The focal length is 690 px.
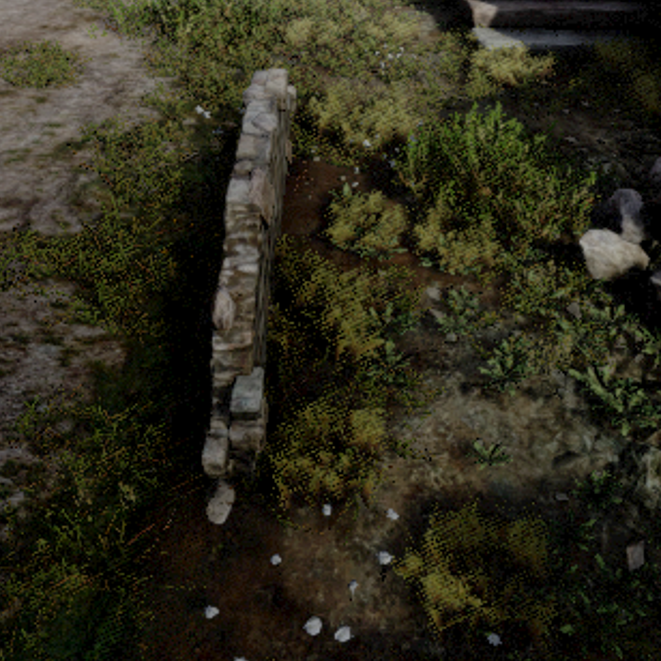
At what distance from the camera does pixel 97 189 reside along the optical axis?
5053 millimetres

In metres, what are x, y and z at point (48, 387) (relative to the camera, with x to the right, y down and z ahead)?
(-1.47, 0.26, 3.72)

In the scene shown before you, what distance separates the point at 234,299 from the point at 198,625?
137cm

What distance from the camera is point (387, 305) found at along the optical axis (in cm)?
431

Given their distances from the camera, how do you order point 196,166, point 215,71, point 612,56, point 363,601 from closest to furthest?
point 363,601 < point 196,166 < point 215,71 < point 612,56

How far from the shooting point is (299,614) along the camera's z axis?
3116 mm

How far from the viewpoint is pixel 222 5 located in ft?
26.0

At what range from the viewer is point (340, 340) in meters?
4.01

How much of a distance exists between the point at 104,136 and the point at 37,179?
73cm

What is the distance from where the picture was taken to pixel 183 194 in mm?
4960

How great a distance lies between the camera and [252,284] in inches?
136

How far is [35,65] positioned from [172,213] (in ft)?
10.3

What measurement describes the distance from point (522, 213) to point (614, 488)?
1997 mm

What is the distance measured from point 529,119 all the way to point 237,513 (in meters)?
4.74

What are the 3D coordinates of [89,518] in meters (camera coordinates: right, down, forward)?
(-1.05, 0.78, 3.23)

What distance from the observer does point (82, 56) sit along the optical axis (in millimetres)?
7112

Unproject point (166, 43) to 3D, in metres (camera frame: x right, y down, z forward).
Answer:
(-1.86, -3.26, 7.34)

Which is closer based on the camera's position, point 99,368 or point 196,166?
point 99,368

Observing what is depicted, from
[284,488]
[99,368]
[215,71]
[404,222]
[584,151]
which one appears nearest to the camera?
[284,488]

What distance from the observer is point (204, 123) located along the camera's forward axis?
6.00m

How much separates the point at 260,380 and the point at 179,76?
4.60 meters

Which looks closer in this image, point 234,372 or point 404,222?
point 234,372

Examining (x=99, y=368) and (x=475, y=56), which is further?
(x=475, y=56)
